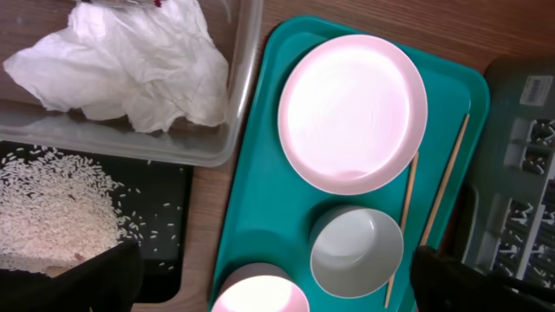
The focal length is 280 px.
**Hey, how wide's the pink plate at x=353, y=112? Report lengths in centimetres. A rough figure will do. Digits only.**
18

